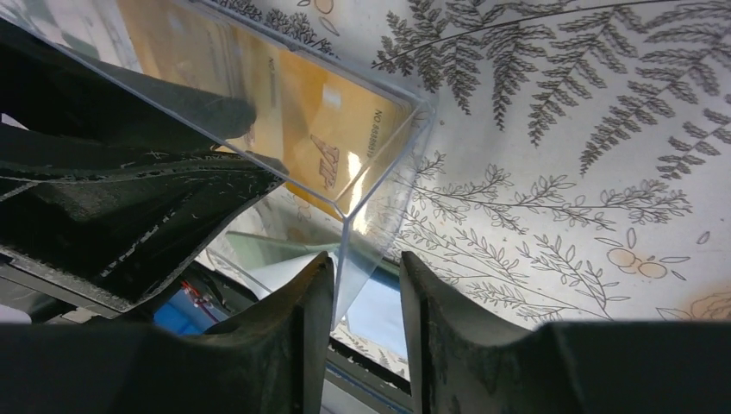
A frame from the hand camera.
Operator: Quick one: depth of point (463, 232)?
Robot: About 17.4 centimetres.
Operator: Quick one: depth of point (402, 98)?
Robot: About 14.3 centimetres.
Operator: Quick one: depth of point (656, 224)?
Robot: About 12.2 centimetres.
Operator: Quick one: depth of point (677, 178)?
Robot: About 10.9 centimetres.
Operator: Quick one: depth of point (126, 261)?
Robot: About 13.8 centimetres.
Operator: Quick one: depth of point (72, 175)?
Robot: About 10.3 centimetres.
